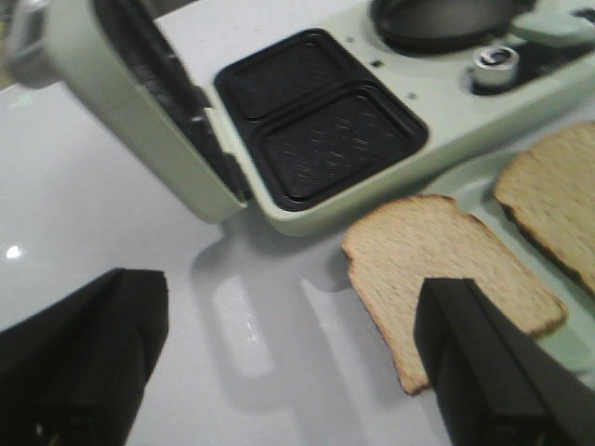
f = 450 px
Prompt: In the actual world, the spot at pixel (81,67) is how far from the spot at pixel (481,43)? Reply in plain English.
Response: The distance separating the spot at pixel (81,67) and the spot at pixel (481,43) is roughly 336 millimetres.

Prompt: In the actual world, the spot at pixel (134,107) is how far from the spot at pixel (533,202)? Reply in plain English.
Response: The distance separating the spot at pixel (134,107) and the spot at pixel (533,202) is roughly 285 millimetres.

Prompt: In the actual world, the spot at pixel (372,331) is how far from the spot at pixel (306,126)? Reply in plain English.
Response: The distance separating the spot at pixel (372,331) and the spot at pixel (306,126) is roughly 187 millimetres.

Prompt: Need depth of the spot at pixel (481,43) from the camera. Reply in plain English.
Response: The camera is separated from the spot at pixel (481,43) by 409 millimetres.

